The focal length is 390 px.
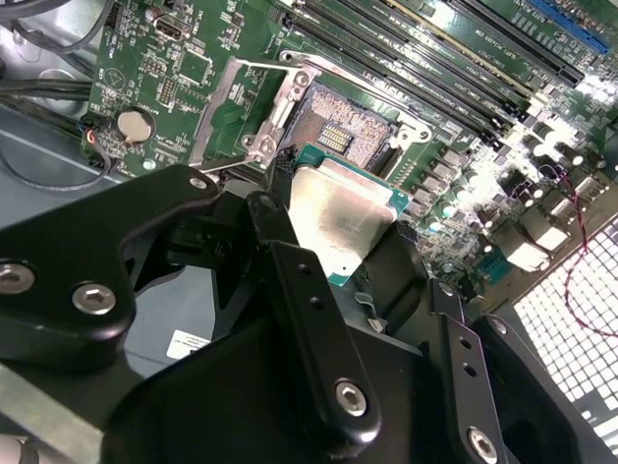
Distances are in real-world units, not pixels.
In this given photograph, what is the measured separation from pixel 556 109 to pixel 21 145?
0.326 meters

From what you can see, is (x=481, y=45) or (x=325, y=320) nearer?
(x=325, y=320)

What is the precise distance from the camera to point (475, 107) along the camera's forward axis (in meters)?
0.227

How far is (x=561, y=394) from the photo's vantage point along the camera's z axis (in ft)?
0.305

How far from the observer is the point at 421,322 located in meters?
0.111

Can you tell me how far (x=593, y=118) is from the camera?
0.231 m

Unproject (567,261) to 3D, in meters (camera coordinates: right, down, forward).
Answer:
(0.166, 0.019, 0.248)

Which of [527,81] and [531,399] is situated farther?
[527,81]

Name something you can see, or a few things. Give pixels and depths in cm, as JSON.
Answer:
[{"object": "cpu cover", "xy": [236, 106], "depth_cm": 23.3}]

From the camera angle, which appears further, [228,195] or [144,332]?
[144,332]

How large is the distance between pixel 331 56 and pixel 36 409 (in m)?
0.207

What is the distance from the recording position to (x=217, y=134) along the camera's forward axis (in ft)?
0.799

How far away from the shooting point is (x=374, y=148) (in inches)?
9.61

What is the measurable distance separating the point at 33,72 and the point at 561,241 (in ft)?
1.157

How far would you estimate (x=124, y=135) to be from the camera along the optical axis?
24.0 cm

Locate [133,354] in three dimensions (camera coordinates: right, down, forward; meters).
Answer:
(-0.079, 0.055, 0.175)

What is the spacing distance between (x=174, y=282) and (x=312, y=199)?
4.43 inches

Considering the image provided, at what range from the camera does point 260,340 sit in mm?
76
